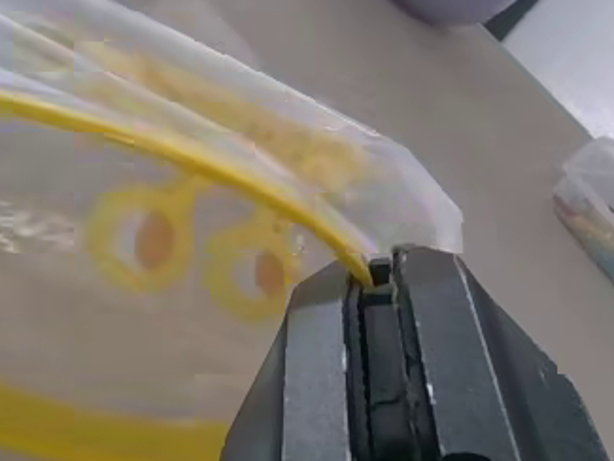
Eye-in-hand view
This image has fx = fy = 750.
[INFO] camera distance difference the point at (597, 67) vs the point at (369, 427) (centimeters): 77.4
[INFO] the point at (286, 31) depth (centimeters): 37.7
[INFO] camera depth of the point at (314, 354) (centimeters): 7.3
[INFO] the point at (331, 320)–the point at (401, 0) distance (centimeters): 50.5
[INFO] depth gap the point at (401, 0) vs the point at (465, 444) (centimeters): 48.4
